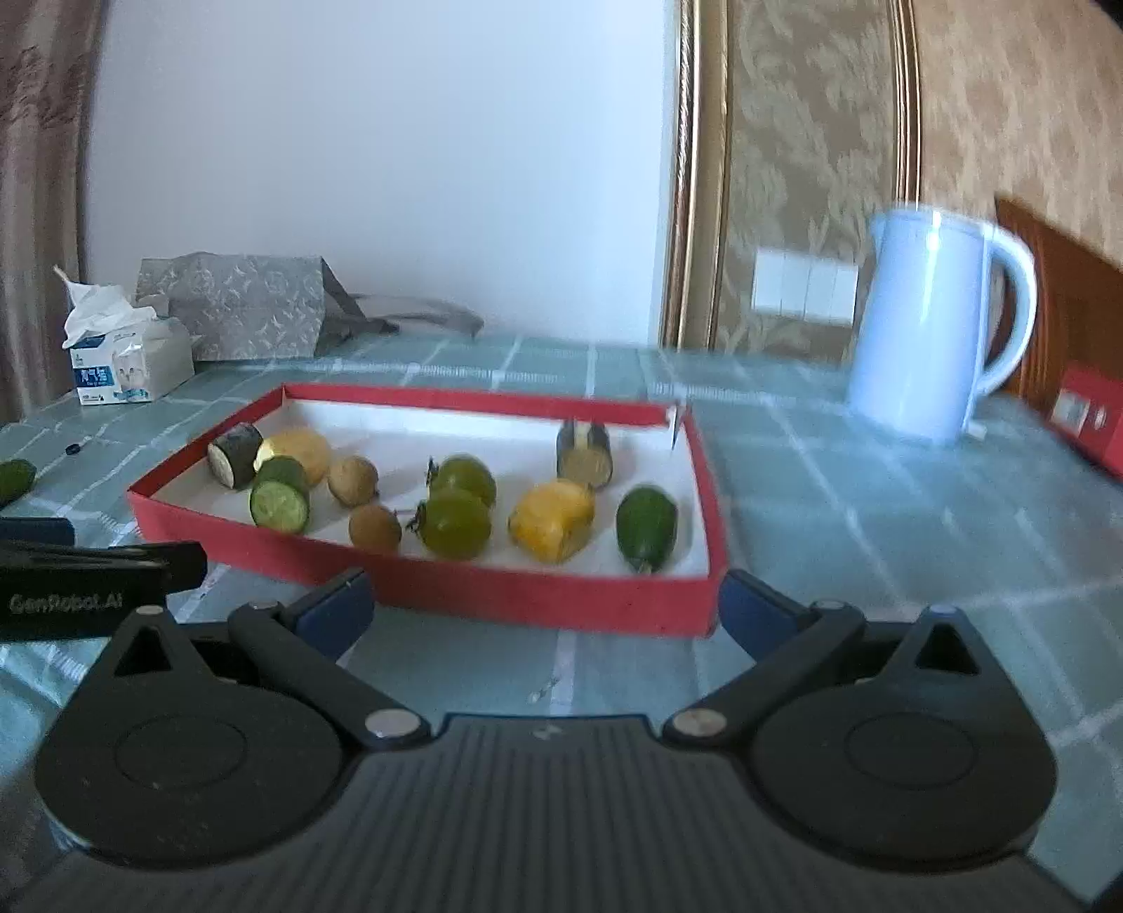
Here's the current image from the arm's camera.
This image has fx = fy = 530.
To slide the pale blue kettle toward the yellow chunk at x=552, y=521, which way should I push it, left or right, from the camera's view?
Left
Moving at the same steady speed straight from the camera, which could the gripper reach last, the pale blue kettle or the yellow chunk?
The pale blue kettle
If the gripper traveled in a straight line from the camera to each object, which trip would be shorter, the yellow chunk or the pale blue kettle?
The yellow chunk
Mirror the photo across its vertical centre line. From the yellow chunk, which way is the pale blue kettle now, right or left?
Left
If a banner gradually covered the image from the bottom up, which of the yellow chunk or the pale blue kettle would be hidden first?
The yellow chunk
